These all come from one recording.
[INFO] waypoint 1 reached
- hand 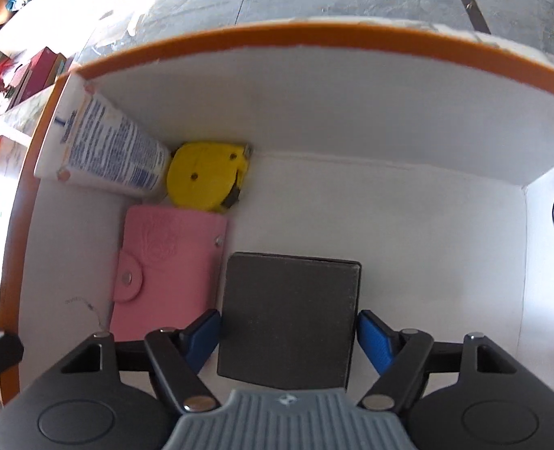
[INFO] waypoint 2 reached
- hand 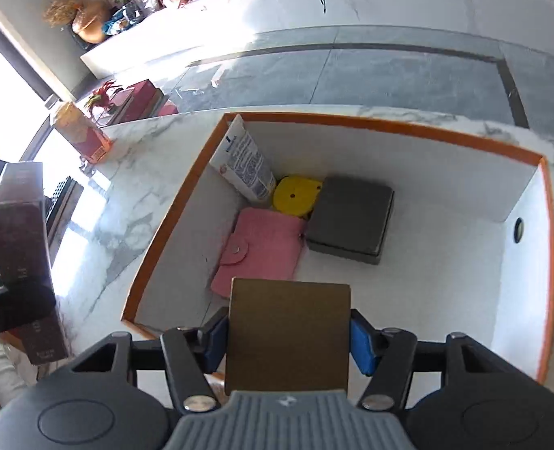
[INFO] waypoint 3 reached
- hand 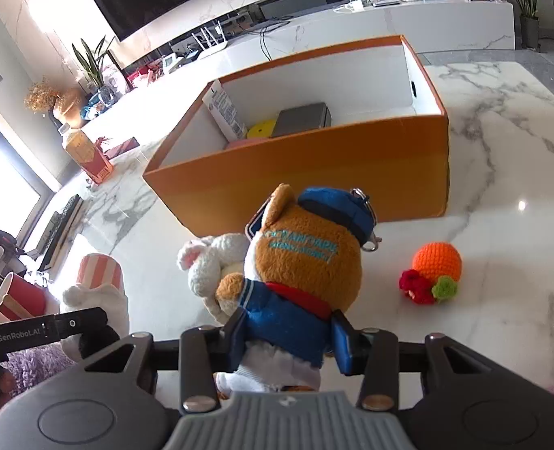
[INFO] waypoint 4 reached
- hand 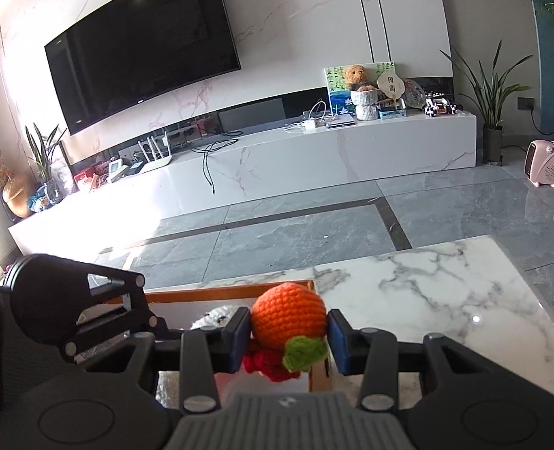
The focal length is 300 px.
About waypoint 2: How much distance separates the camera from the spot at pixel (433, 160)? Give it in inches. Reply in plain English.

Looking through the camera, the spot at pixel (433, 160) is about 9.2 inches away.

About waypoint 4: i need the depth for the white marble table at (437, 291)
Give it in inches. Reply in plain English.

The z-distance from the camera to the white marble table at (437, 291) is 13.0 inches.

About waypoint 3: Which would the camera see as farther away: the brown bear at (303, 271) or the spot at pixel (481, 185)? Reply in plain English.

Of the brown bear at (303, 271) and the spot at pixel (481, 185), the more distant from the viewpoint is the spot at pixel (481, 185).

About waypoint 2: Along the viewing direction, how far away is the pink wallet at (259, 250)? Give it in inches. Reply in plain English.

Measured from the camera, the pink wallet at (259, 250) is 12.4 inches away.

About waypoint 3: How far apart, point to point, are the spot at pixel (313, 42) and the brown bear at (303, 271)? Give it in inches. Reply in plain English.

The 3D distance between the spot at pixel (313, 42) and the brown bear at (303, 271) comes to 67.5 inches.

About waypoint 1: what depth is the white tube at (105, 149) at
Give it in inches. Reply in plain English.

The distance from the camera to the white tube at (105, 149) comes out to 6.1 inches.

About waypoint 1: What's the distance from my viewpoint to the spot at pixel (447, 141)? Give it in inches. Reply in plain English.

From the lens, the spot at pixel (447, 141) is about 5.7 inches away.

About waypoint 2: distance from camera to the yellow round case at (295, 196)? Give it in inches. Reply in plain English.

In camera coordinates, the yellow round case at (295, 196) has a depth of 13.1 inches.

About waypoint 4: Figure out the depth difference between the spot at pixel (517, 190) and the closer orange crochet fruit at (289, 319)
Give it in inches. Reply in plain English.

Behind the orange crochet fruit at (289, 319), at a greater camera distance, sits the spot at pixel (517, 190), by 41.7 inches.

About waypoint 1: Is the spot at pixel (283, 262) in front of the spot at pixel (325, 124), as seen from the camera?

Yes.

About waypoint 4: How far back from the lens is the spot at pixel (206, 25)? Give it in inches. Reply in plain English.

Looking through the camera, the spot at pixel (206, 25) is about 52.1 inches away.

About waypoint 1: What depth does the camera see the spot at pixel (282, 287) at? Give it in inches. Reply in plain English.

Relative to the camera, the spot at pixel (282, 287) sits at a depth of 4.9 inches.

